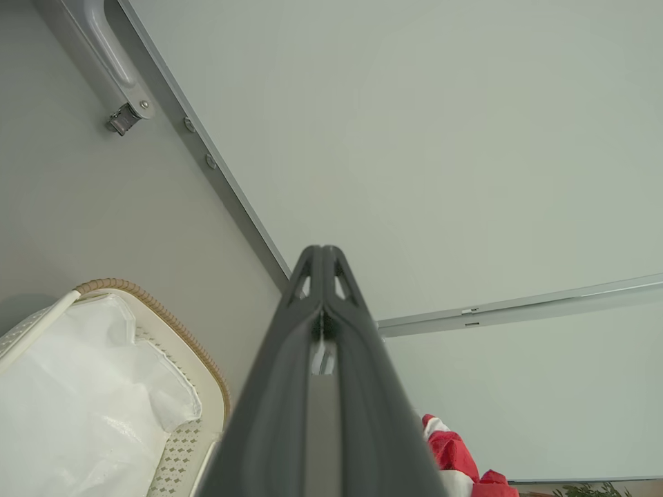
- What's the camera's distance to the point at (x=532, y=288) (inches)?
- 32.6 inches.
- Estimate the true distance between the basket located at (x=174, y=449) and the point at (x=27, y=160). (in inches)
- 18.3 inches.
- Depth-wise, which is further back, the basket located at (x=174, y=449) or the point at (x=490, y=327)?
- The point at (x=490, y=327).
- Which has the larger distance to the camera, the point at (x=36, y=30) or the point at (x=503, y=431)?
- The point at (x=503, y=431).
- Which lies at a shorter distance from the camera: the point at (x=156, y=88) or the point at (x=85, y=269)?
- The point at (x=85, y=269).
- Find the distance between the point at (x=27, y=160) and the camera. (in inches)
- 17.0 inches.
